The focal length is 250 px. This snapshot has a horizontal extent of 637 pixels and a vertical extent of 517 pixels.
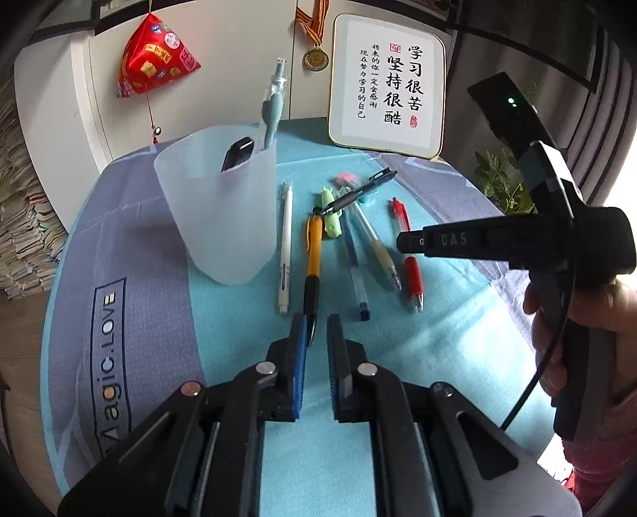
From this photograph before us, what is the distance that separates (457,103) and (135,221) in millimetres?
974

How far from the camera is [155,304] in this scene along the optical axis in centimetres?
15.4

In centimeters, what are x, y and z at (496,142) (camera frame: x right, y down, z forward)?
(56.1, -37.2, 56.1)

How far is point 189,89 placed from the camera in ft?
1.370

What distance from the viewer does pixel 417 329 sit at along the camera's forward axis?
16.4 centimetres

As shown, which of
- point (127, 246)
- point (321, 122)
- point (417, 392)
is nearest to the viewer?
point (417, 392)

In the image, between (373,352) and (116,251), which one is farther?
(116,251)

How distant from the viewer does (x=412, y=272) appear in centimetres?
18.9

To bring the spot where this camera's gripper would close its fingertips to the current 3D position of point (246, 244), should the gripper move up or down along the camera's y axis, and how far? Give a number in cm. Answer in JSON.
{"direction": "up", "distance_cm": 4.5}

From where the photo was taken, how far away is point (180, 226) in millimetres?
137

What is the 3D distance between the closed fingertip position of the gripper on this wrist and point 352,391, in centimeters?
5.9

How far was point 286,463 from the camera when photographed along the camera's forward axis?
10.1 cm

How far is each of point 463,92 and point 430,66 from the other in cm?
52.9

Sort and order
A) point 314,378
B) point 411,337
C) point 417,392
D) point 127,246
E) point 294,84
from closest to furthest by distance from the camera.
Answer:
point 417,392
point 314,378
point 411,337
point 127,246
point 294,84

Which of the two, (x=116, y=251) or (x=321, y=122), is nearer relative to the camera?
(x=116, y=251)

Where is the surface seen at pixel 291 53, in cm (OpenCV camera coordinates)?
(-7.0, -51.0, 44.0)

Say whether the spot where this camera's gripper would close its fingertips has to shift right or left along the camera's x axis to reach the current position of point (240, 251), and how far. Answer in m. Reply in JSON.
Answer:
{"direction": "left", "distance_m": 0.053}

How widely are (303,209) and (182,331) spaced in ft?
0.514

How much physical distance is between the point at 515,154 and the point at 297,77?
613mm

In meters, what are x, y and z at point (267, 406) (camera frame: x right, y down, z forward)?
(-0.017, 0.047, 0.066)

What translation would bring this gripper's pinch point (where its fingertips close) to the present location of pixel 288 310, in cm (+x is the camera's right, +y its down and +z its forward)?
(-2.2, 0.0, 3.6)

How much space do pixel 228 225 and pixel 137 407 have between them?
136mm

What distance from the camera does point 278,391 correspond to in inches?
2.84

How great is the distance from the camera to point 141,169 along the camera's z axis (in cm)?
27.2

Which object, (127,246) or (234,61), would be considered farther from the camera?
(234,61)

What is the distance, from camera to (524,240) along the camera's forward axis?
0.222ft

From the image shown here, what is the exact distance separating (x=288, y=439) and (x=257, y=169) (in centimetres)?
15.4
